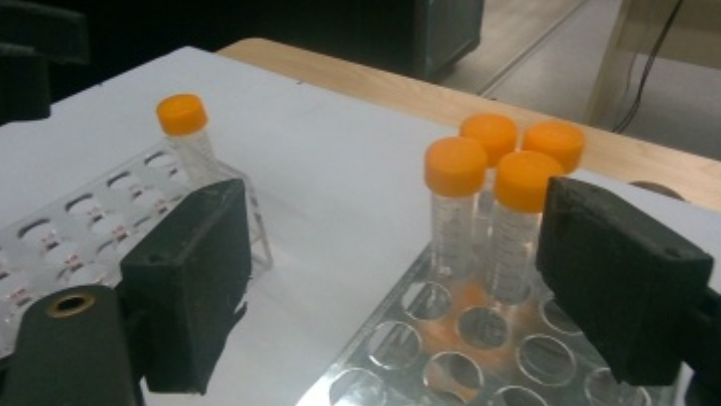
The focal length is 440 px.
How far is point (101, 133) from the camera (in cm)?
41.8
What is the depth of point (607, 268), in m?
0.082
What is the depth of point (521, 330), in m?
0.160
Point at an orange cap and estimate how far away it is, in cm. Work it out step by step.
Position in the image: (456, 157)
Edges: (426, 166), (485, 166)
Size in the image = 485 - 426 = 59 px
True size ~ 1.9 cm
Distance from the camera = focal length * true size / size in the image = 440 * 1.9 / 59 = 14.2 cm
